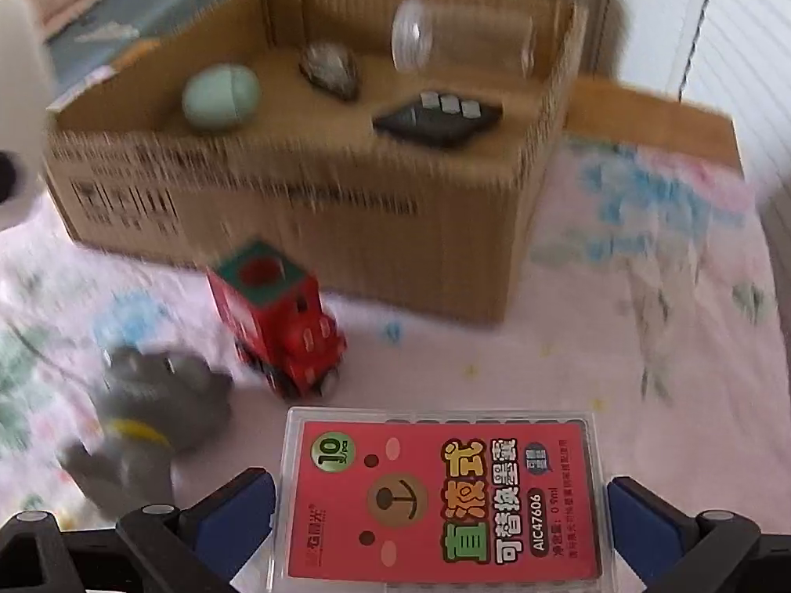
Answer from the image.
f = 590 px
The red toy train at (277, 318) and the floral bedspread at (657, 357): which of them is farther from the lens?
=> floral bedspread
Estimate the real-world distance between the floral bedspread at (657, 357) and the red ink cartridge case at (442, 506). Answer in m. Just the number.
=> 0.147
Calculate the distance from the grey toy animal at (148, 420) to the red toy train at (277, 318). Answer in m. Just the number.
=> 0.060
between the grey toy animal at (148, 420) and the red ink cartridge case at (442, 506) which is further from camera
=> grey toy animal
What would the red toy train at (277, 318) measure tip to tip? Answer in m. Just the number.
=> 0.063
